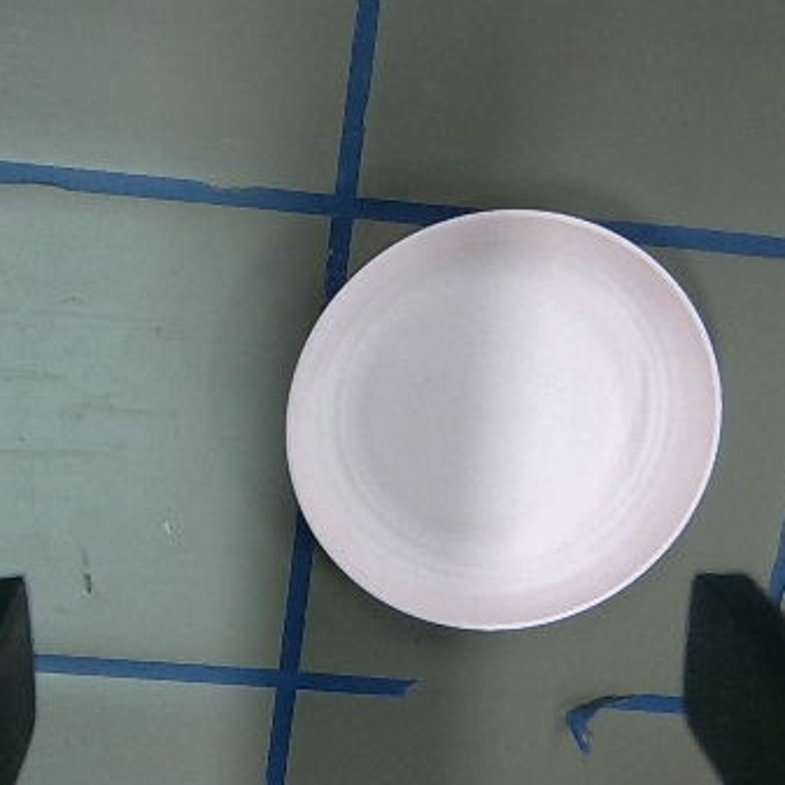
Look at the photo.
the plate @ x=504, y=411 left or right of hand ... Right.
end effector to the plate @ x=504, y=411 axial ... 0.351m.
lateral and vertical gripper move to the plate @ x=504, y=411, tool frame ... Right: 0.088m and down: 0.070m.
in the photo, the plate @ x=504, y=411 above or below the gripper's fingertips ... Above.
